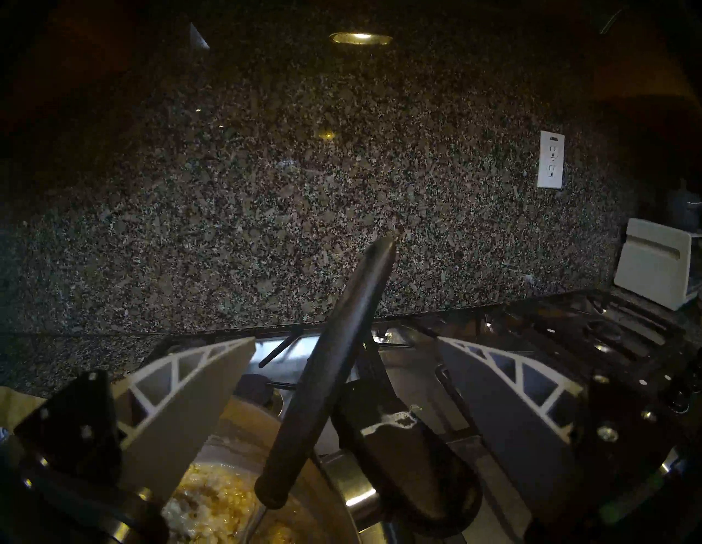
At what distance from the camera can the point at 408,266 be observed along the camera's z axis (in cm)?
49.8

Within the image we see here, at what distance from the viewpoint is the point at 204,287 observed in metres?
0.45

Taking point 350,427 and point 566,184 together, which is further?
point 566,184

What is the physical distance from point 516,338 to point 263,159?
480 mm

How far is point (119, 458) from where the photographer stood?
1.71 inches

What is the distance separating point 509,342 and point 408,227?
249 millimetres

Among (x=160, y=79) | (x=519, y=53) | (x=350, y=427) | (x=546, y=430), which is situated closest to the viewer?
(x=546, y=430)

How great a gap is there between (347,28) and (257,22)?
139 mm

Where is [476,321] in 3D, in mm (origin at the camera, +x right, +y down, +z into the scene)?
(219, 87, 436)

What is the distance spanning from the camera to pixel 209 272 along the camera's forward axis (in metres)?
0.44

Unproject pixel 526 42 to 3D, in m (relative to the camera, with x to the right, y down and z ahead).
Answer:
(0.348, -0.440, 0.403)

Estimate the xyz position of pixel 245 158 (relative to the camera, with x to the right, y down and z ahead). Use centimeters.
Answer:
(-15.8, -17.3, 40.1)

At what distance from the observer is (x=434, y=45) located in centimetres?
39.0

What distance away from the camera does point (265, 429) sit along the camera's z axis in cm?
13.4

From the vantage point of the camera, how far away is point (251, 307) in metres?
0.47

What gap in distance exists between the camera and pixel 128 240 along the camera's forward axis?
40.4 cm

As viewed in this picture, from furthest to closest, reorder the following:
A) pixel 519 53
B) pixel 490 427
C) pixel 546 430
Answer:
pixel 519 53
pixel 490 427
pixel 546 430

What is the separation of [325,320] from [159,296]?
0.985 feet

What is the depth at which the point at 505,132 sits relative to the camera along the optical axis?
1.482 ft

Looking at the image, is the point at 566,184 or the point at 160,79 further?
the point at 566,184

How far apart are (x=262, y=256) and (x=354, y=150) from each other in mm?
233

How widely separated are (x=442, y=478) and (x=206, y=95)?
50.4 cm

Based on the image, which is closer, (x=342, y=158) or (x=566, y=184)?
(x=342, y=158)
